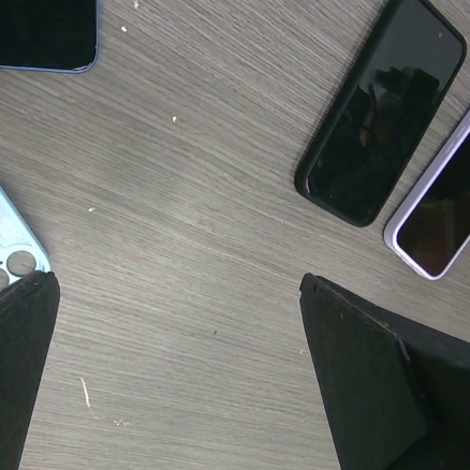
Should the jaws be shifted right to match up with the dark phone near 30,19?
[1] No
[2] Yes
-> 1
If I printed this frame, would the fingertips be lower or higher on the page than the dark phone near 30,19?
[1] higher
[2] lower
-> 2
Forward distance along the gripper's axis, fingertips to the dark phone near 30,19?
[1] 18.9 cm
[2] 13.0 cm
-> 2
